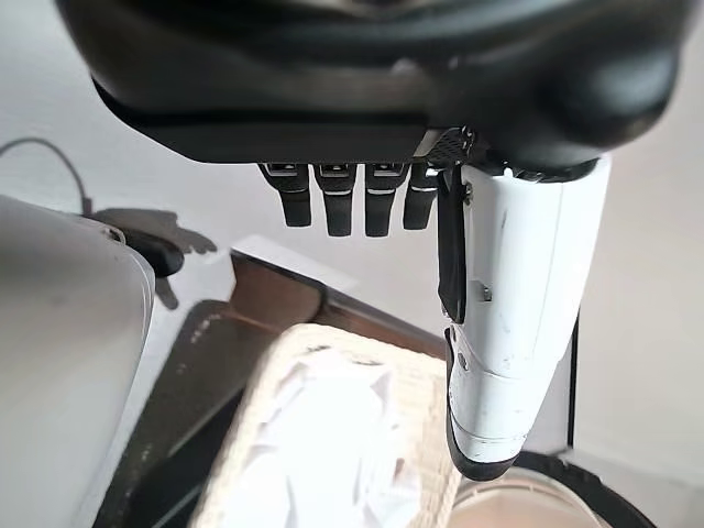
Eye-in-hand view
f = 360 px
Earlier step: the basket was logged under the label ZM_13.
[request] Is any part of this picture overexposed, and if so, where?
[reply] Yes, the contents of the pale basket
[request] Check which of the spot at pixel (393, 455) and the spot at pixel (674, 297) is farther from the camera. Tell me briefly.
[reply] The spot at pixel (674, 297), I'd say.
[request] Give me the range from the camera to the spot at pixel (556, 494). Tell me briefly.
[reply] The depth is 56.8 centimetres.
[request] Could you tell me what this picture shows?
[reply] A black and white robotic hand hangs over a pale woven basket holding white material, with dark brown surfaces and light-coloured objects around it.
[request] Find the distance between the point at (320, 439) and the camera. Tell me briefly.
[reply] Its depth is about 36.8 centimetres.
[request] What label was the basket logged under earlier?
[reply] ZM_13
